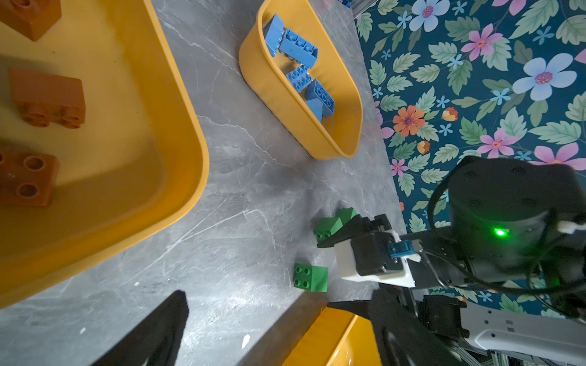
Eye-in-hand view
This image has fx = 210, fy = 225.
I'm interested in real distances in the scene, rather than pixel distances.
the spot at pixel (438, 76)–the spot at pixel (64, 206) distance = 79.2 centimeters.
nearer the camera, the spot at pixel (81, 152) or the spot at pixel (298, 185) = The spot at pixel (81, 152).
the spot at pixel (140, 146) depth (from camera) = 18.8 centimeters.
